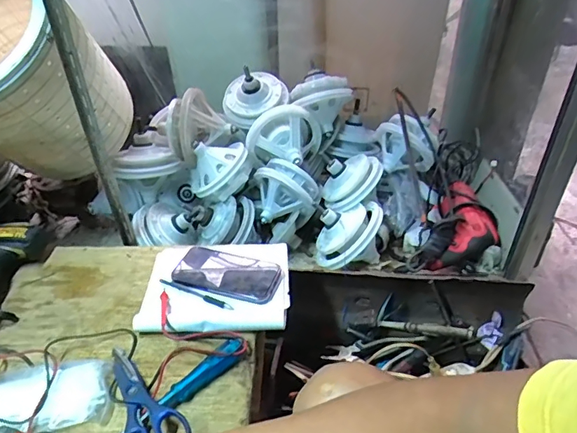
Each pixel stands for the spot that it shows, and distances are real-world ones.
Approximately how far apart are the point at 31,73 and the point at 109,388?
0.467m

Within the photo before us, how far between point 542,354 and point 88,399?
0.853 m

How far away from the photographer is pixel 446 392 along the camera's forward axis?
14.46 inches

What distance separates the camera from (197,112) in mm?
969

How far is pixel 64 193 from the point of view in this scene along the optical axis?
3.348 ft

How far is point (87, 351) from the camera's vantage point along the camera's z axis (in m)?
0.658

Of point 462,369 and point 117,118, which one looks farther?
point 117,118

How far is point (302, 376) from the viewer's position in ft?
2.859

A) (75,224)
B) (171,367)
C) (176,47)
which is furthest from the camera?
(176,47)

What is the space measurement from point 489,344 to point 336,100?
0.572m

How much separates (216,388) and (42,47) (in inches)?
21.47

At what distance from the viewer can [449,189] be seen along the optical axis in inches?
40.26

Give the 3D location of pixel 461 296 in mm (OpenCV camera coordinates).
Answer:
(327, 150, 892)

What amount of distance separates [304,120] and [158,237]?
0.392m

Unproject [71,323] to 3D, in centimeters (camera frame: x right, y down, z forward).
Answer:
(-32.2, 15.8, 69.7)

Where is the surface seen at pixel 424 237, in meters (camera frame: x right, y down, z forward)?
(0.273, 0.043, 0.944)

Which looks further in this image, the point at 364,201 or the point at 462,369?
the point at 364,201

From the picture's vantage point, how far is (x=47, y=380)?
0.604m

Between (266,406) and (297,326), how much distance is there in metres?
0.158

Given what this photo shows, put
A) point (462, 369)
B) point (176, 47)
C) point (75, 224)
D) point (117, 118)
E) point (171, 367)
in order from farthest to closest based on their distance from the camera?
1. point (176, 47)
2. point (75, 224)
3. point (117, 118)
4. point (462, 369)
5. point (171, 367)

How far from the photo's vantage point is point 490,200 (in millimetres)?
973

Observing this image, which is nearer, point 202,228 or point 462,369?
point 462,369

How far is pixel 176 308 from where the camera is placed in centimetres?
69.2
